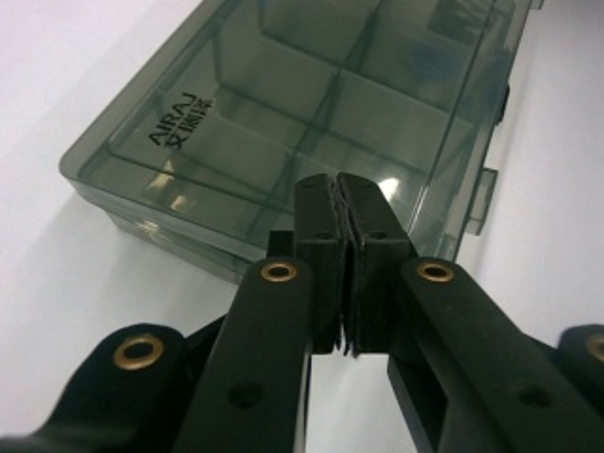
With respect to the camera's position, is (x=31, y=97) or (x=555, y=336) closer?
(x=555, y=336)

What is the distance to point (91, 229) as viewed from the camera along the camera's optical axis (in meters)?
0.18

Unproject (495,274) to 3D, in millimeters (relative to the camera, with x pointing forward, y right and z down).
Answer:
(196, 93, 23)

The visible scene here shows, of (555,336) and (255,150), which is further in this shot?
(555,336)

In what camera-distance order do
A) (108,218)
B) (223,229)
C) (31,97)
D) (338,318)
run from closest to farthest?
(338,318), (223,229), (108,218), (31,97)

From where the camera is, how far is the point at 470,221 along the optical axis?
20.5cm

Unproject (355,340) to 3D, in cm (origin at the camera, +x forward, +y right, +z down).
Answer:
(9.0, 1.2, 2.5)

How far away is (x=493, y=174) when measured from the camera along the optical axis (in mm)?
219

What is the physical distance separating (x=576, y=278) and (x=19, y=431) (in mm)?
248

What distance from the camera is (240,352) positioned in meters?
0.06

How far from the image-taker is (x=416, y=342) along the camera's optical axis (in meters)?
0.07

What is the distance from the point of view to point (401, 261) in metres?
0.09

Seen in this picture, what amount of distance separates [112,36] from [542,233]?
10.12 inches

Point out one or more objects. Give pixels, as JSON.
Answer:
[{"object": "box lid", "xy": [301, 114]}]

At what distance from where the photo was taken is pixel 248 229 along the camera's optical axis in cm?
14.6

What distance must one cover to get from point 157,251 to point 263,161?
0.06 m

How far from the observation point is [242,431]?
0.05m

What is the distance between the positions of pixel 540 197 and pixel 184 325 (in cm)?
19.2
